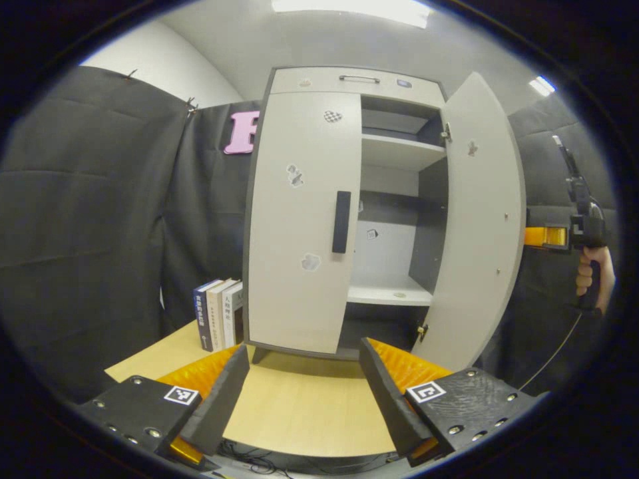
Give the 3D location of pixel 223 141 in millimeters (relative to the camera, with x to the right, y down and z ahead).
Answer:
(-534, -644, 1006)

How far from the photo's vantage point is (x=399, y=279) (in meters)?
0.738

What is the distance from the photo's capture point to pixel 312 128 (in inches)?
18.87

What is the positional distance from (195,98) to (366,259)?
65.88 inches

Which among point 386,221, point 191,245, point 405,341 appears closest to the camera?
point 405,341

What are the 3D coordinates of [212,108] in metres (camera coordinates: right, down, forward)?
(-0.664, -0.969, 0.993)

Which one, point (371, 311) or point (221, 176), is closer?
point (371, 311)

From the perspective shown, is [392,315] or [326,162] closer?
[326,162]

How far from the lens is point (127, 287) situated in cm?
71.0

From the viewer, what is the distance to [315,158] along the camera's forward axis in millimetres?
487

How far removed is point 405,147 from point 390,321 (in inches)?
27.66

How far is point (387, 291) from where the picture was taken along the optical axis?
0.607 metres

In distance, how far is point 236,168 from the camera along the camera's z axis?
1013mm

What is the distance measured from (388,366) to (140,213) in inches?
47.49

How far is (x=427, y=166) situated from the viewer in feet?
2.102

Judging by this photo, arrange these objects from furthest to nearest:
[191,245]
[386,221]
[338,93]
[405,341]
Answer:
[191,245]
[386,221]
[405,341]
[338,93]

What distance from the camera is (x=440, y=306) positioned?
456mm

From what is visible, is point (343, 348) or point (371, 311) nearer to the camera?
point (343, 348)

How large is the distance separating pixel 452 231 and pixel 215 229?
3.412ft

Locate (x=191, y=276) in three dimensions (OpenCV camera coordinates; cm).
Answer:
(-71.8, 23.7, 102.6)

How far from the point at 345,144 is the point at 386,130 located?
1.176 feet

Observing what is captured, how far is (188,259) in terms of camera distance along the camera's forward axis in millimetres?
1019

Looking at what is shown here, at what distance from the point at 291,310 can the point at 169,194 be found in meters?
1.030
